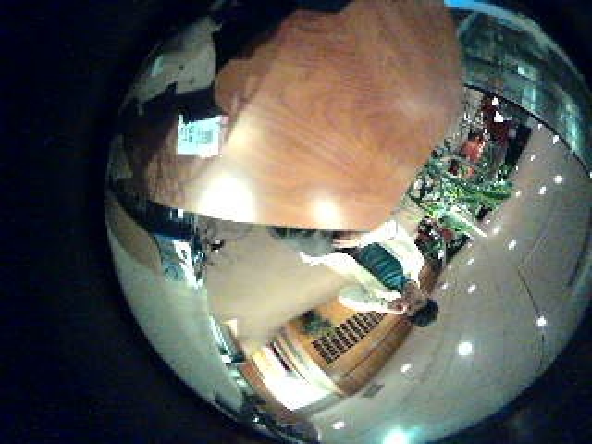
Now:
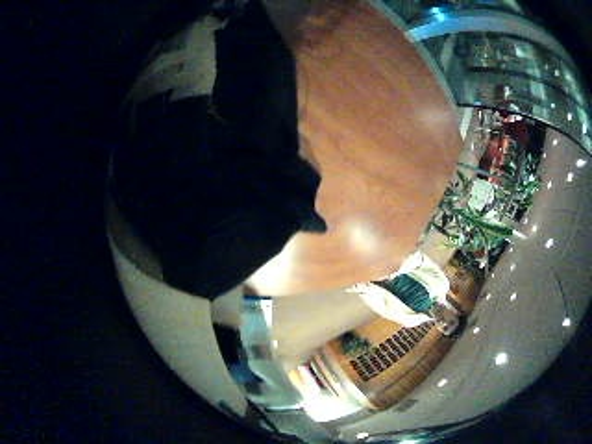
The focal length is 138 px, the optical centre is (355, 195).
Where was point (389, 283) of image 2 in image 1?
[358, 253]
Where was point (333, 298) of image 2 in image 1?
[293, 273]
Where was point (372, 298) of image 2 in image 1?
[338, 271]
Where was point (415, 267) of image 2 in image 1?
[389, 237]
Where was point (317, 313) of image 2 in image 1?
[276, 289]
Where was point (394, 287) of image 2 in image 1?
[365, 258]
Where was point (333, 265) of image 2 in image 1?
[294, 158]
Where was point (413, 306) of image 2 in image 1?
[385, 281]
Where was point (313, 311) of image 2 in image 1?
[271, 287]
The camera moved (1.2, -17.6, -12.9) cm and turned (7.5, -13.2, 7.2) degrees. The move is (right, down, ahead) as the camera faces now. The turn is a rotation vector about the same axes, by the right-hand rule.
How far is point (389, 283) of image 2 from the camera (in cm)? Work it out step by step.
Same point in image 1: (358, 253)
Lens distortion: too large to triangulate
Depth: about 84.6 cm
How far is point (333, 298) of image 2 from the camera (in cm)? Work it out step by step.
Same point in image 1: (293, 273)
Lens distortion: too large to triangulate
Depth: about 180.4 cm
